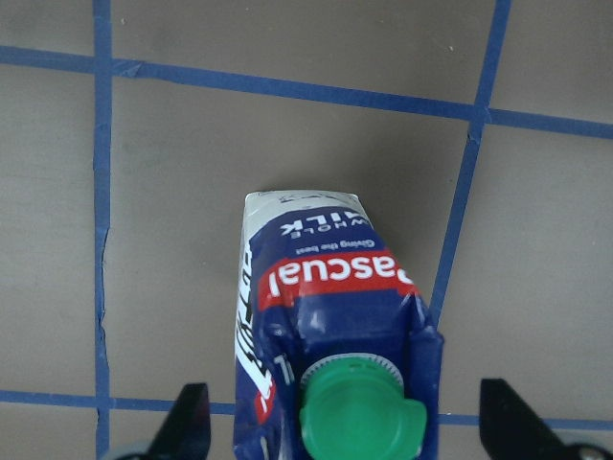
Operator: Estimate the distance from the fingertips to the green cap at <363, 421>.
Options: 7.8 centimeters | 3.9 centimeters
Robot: 3.9 centimeters
